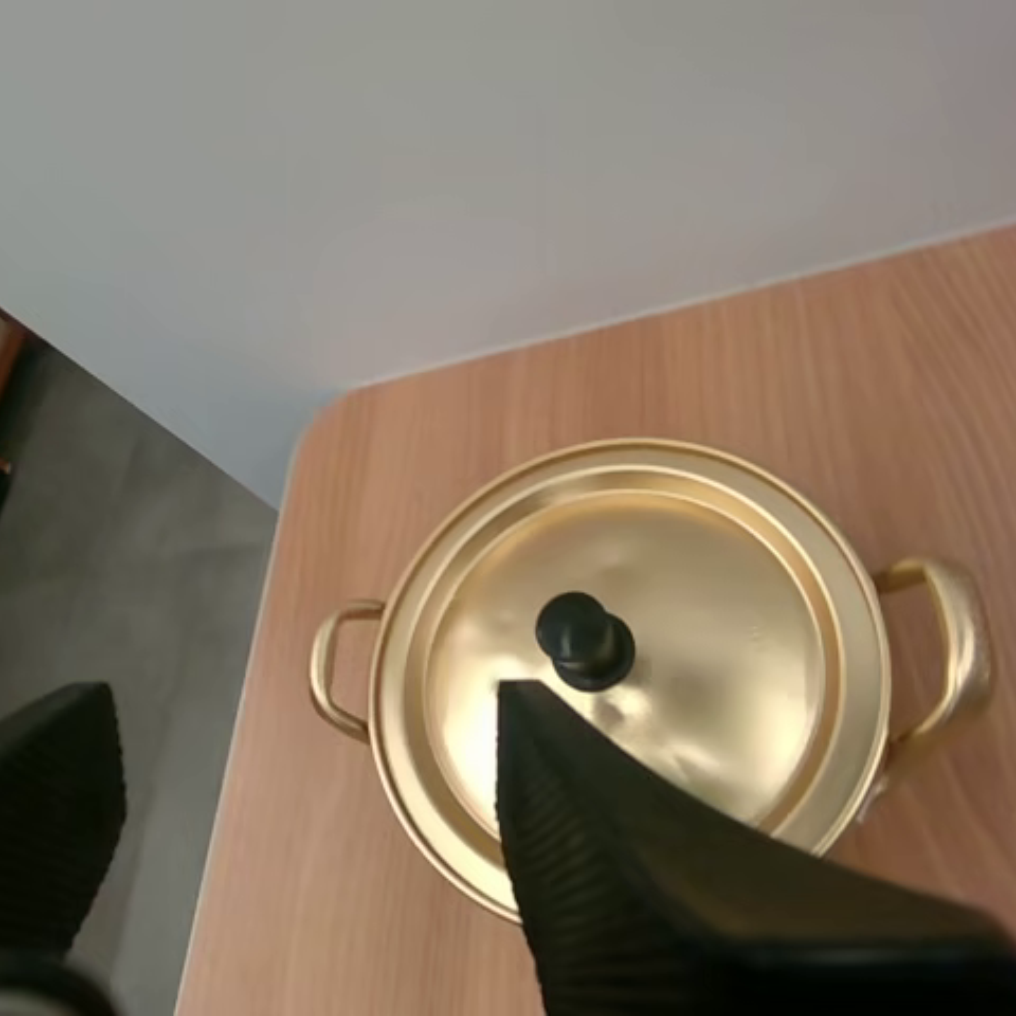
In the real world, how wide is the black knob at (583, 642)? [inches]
1.3 inches
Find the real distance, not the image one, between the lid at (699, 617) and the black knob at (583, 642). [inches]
1.6 inches
